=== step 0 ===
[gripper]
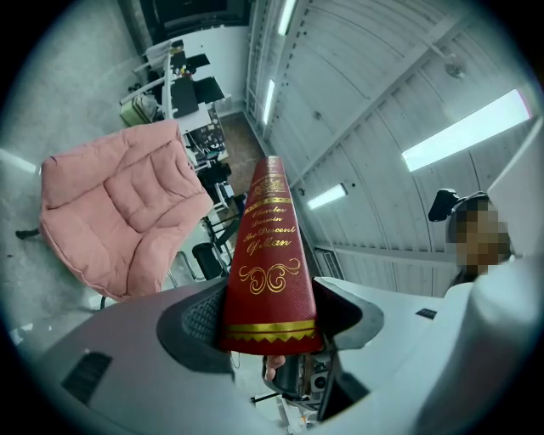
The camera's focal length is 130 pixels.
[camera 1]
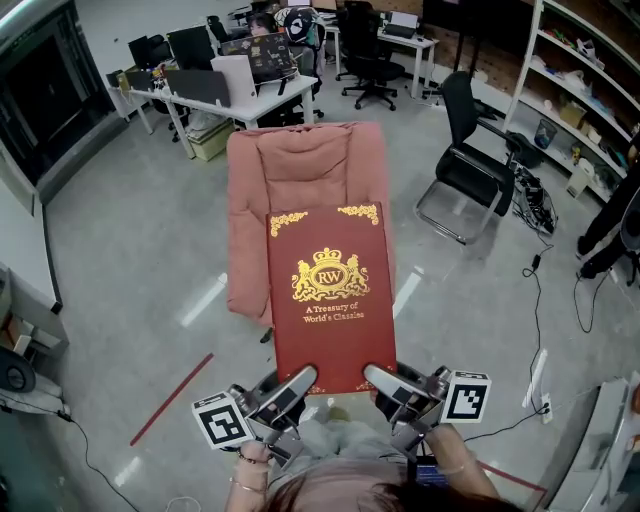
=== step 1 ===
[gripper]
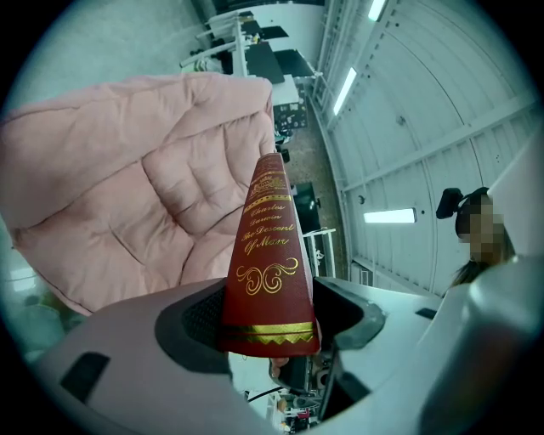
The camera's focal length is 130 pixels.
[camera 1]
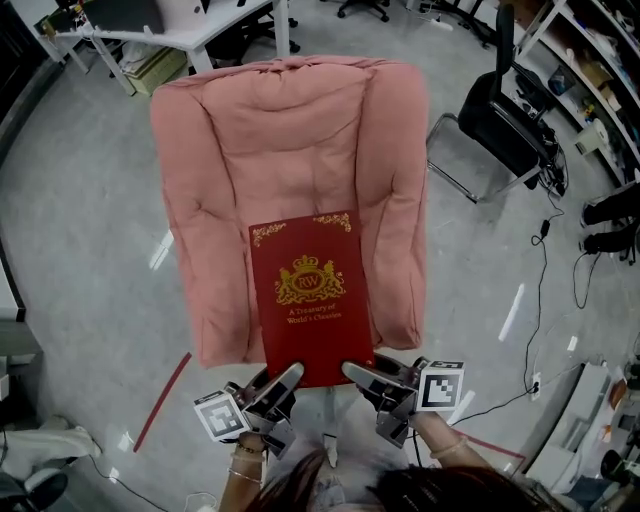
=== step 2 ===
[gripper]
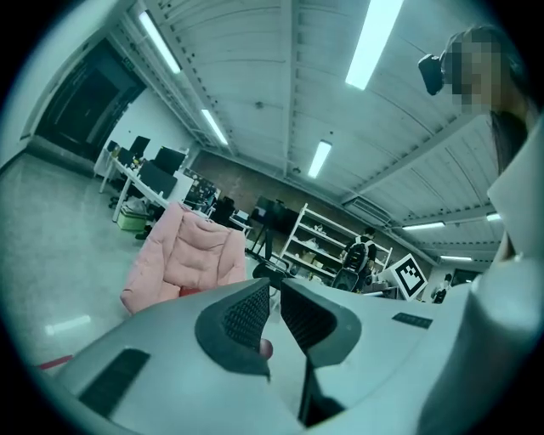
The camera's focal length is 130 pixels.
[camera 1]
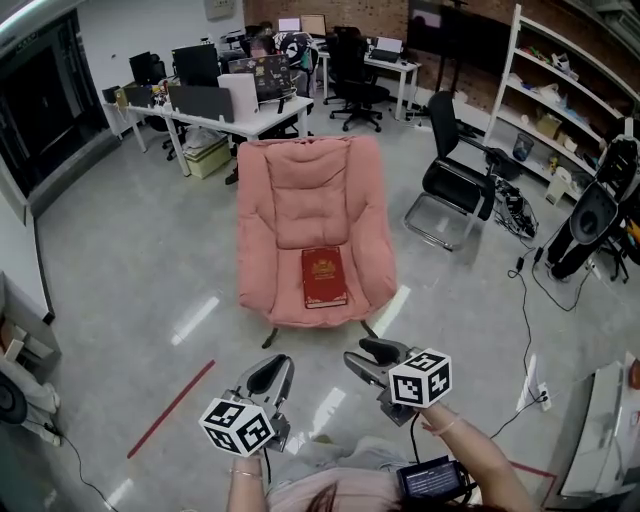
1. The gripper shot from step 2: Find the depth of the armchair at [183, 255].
Approximately 0.70 m.
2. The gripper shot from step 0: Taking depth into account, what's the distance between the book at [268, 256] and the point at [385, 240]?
Estimated: 2.39 m.
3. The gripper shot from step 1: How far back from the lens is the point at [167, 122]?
I'd say 0.20 m.
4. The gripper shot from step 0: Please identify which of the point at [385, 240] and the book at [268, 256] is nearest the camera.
The book at [268, 256] is closer to the camera.
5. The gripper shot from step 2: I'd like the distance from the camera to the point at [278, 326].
Close to 1.18 m.
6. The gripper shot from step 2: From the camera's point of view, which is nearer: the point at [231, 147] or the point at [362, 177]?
The point at [362, 177] is closer.
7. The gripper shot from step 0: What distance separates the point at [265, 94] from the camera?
Somewhere near 2.65 m.
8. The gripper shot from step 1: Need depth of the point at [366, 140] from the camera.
2.08 m or so.
